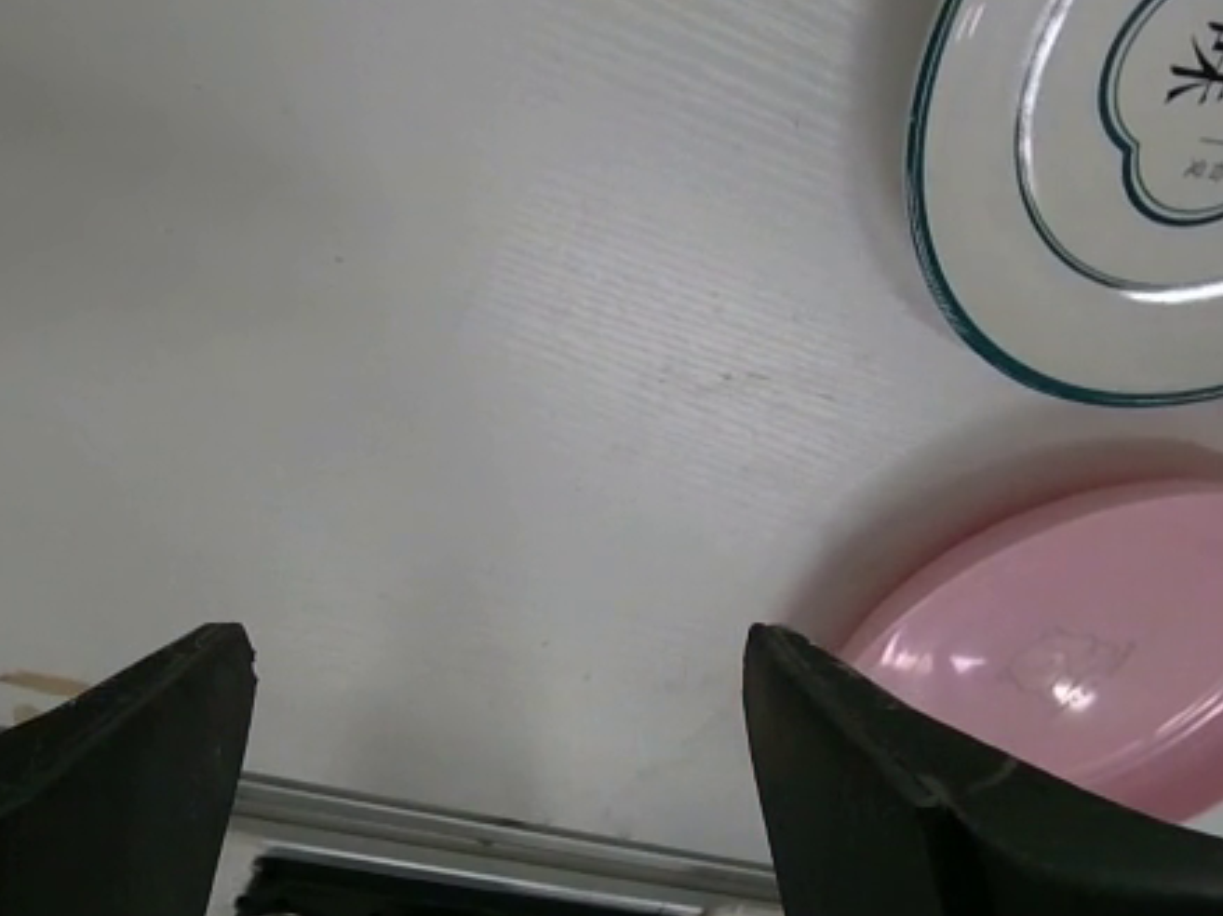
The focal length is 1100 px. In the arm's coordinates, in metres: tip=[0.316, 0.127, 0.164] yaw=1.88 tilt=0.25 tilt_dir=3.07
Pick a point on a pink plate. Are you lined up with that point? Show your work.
Pink plate: at (1149, 638)
Spot straight below the gripper: (450, 219)
Offset right in the picture ~ 0.245 m
Offset up in the picture ~ -0.171 m
Picture right, in the arm's axes = (cos(yaw), sin(yaw)) = (cos(1.88), sin(1.88)) = (-0.304, 0.953)
Picture up, in the arm's axes = (-sin(yaw), cos(yaw)) = (-0.953, -0.304)
Move = offset right * picture right + offset up * picture up = 0.245 * (-0.304, 0.953) + (-0.171) * (-0.953, -0.304) = (0.088, 0.285) m
Goal = tip + move = (0.316, 0.127) + (0.088, 0.285) = (0.404, 0.412) m
Distance to move = sqrt(0.088**2 + 0.285**2) = 0.298 m
Lined up (within 0.02 m)? 0.298 >= 0.02, so no
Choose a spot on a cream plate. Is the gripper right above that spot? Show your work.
Cream plate: at (1168, 135)
Spot straight below the gripper: (450, 219)
Offset right in the picture ~ 0.177 m
Offset up in the picture ~ 0.017 m
Picture right, in the arm's axes = (cos(yaw), sin(yaw)) = (cos(1.88), sin(1.88)) = (-0.304, 0.953)
Picture up, in the arm's axes = (-sin(yaw), cos(yaw)) = (-0.953, -0.304)
Move = offset right * picture right + offset up * picture up = 0.177 * (-0.304, 0.953) + 0.017 * (-0.953, -0.304) = (-0.070, 0.164) m
Goal = tip + move = (0.316, 0.127) + (-0.070, 0.164) = (0.246, 0.291) m
Distance to move = sqrt((-0.070)**2 + 0.164**2) = 0.178 m
Lined up (within 0.02 m)? 0.178 >= 0.02, so no
